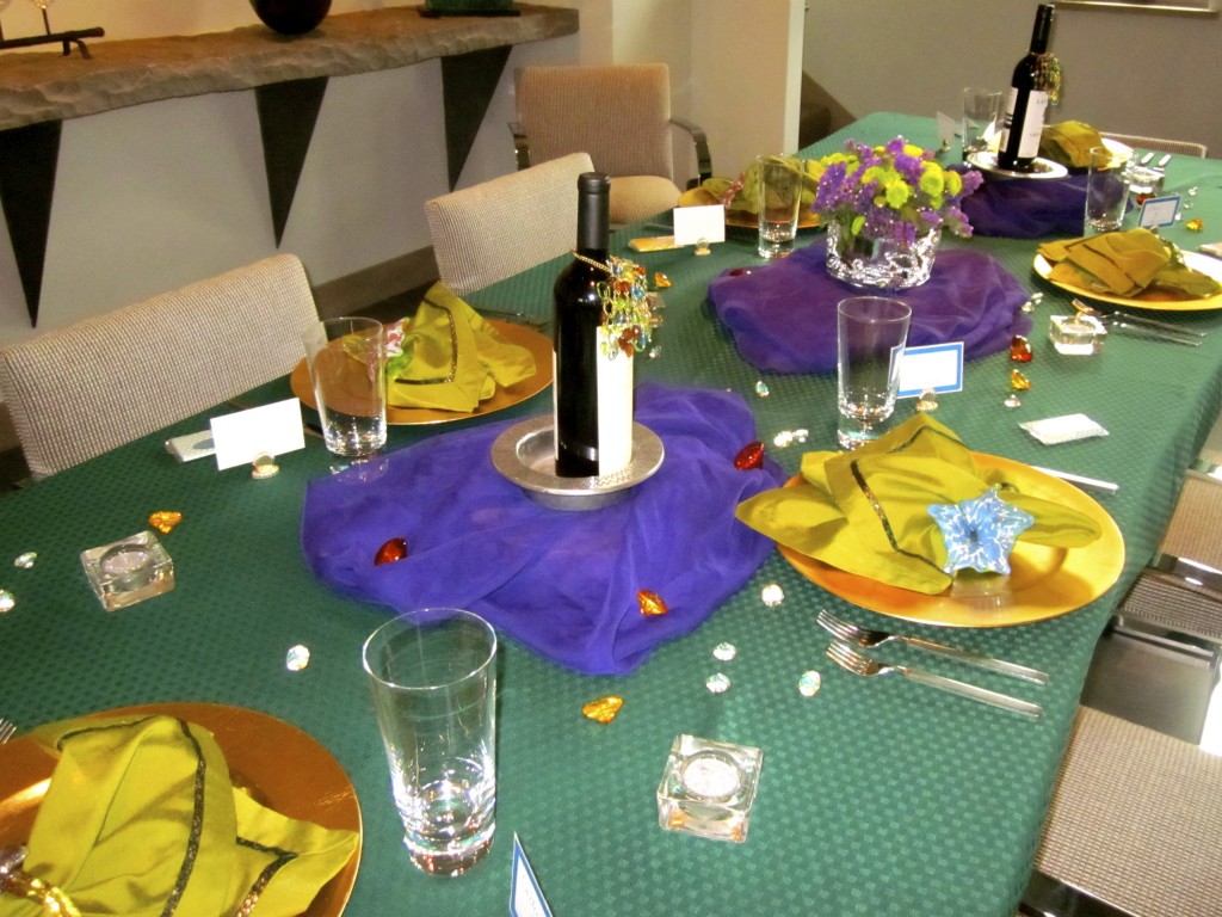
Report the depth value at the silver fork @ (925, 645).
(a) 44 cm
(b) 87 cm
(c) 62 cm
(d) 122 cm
d
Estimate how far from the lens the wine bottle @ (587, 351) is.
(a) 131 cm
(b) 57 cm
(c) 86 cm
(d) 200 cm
a
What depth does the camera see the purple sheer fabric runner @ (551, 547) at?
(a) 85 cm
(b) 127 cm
b
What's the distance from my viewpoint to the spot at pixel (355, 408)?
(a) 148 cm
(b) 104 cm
a
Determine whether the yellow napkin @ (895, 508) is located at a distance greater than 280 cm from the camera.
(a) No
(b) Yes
a
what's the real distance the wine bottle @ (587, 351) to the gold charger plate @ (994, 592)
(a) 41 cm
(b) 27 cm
a
